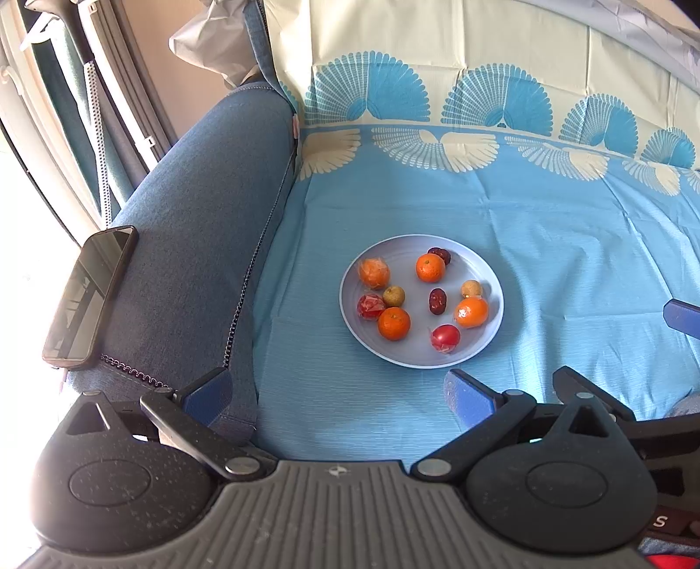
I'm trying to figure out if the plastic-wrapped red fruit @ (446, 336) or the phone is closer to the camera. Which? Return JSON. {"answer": "phone"}
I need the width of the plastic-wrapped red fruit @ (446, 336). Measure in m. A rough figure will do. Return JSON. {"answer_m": 0.03}
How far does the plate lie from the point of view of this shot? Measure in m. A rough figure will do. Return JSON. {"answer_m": 0.43}
